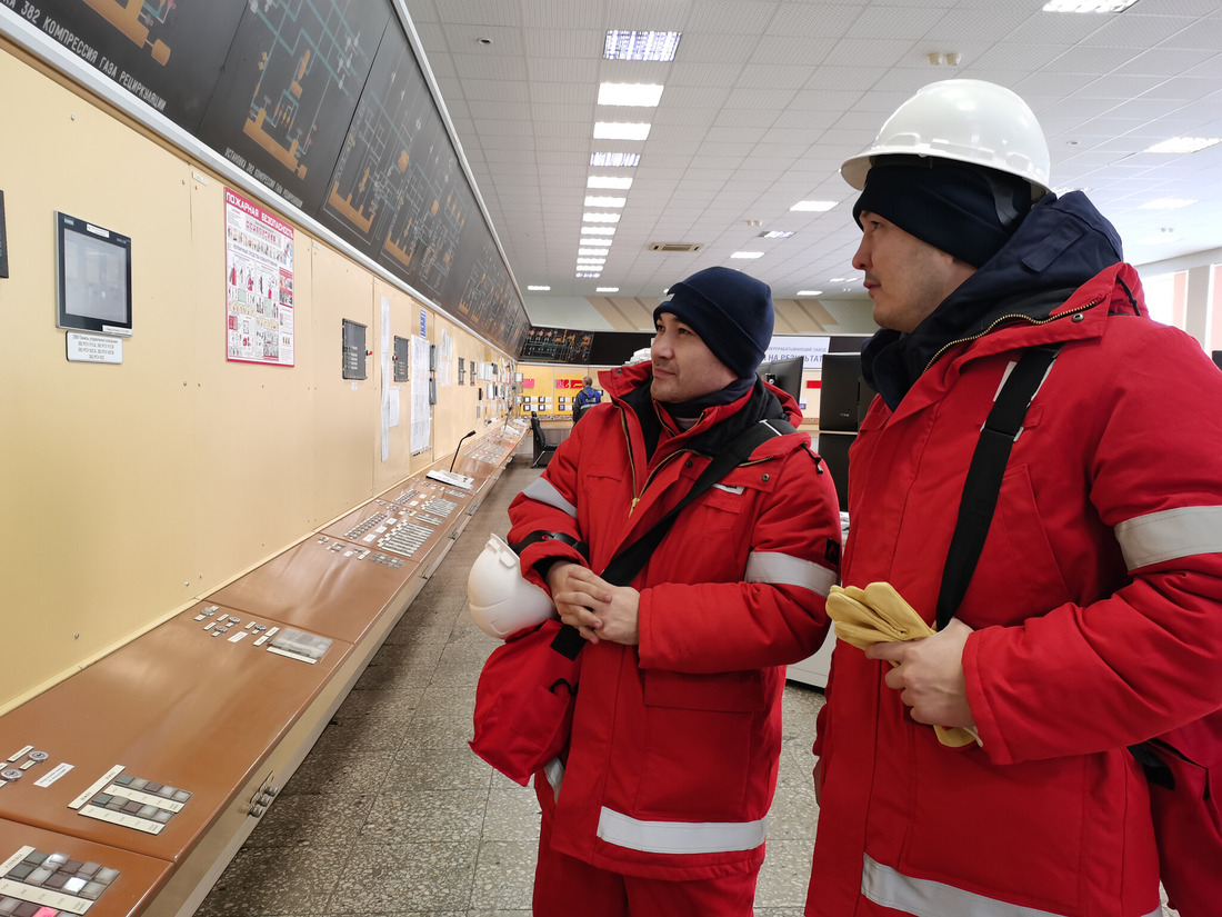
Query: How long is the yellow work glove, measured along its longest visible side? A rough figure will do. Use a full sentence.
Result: The actual length of the yellow work glove is close to 0.27 meters.
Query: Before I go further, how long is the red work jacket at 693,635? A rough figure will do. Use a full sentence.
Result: Tip to tip, the red work jacket at 693,635 measures about 0.81 meters.
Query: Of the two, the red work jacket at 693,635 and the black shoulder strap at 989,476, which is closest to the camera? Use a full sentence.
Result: Of the red work jacket at 693,635 and the black shoulder strap at 989,476, the lower depth value goes to the black shoulder strap.
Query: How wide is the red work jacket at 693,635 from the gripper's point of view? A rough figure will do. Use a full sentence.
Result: The real-world width of the red work jacket at 693,635 is close to 0.52 meters.
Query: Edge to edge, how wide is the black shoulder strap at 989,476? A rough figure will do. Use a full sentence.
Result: Width-wise, the black shoulder strap at 989,476 comes in at 0.04 meters.
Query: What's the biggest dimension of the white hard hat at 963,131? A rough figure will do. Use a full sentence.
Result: Tip to tip, the white hard hat at 963,131 measures about 0.28 meters.
